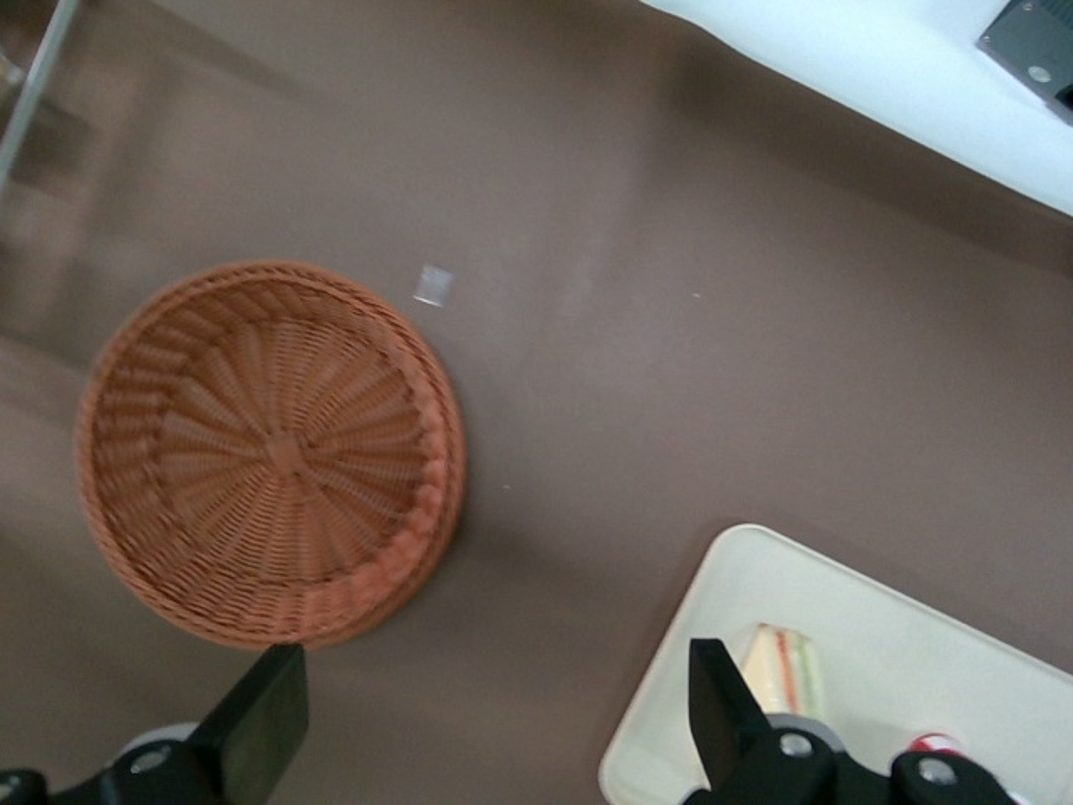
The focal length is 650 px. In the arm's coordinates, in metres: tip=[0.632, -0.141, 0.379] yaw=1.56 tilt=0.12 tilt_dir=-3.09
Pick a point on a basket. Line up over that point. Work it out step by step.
Basket: pixel (269, 453)
Going straight down, the gripper lands at: (528, 454)
Error right in the image ≈ -0.213 m
Error up in the image ≈ 0.004 m
Image right, in the arm's axes = (cos(yaw), sin(yaw)) = (cos(1.56), sin(1.56)) = (0.011, 1.000)
Image up, in the arm's axes = (-sin(yaw), cos(yaw)) = (-1.000, 0.011)
Move = error right · image right + error up · image up = -0.213 · (0.011, 1.000) + 0.004 · (-1.000, 0.011) = (-0.006, -0.213) m
Target = tip + move = (0.632, -0.141) + (-0.006, -0.213) = (0.626, -0.354) m
Length of the move = √((-0.006)² + (-0.213)²) = 0.213 m
Lined up before the move (within 0.02 m)? 0.213 ≥ 0.02, so no
